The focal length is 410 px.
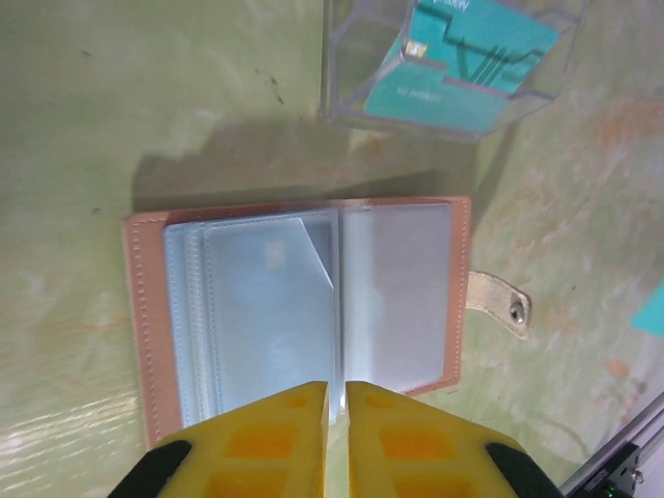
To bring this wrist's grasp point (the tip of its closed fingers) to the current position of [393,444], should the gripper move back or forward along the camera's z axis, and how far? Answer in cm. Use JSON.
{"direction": "back", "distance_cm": 2.4}

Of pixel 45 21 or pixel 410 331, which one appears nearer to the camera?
pixel 45 21

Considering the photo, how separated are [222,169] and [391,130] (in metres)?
0.086

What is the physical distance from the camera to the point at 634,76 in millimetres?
334

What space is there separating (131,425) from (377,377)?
0.107 meters

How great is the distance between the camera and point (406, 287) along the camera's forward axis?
197 millimetres

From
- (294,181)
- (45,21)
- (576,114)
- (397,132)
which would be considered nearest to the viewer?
(45,21)

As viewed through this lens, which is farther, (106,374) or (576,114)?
(576,114)

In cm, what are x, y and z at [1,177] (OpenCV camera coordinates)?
(-9.5, -2.0, 11.6)

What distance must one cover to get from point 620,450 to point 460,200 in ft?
1.465

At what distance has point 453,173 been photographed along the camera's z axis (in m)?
0.226

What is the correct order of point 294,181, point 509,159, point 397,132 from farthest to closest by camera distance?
point 509,159 → point 397,132 → point 294,181

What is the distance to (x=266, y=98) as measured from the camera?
0.518 ft

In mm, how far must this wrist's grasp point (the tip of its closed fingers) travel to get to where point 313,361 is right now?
80

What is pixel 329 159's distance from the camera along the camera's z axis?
178 millimetres

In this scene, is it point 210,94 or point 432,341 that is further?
point 432,341

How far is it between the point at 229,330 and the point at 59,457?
0.069m

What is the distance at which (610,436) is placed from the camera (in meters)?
0.438

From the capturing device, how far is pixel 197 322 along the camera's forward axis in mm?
145

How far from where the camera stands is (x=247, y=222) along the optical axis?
148mm

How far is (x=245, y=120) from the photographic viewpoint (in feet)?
0.507

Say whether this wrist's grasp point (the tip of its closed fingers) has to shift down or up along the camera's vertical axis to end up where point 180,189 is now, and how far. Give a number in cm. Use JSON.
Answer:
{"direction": "up", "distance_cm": 5.1}

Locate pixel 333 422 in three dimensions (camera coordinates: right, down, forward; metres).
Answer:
(0.001, 0.084, 0.196)

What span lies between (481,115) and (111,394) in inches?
7.96

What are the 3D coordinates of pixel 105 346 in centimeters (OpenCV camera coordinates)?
(-7.8, 3.3, 13.9)

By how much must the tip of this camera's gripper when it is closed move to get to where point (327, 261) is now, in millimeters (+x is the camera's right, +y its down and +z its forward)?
(-3, -24, 72)

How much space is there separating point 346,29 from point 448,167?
9.1 centimetres
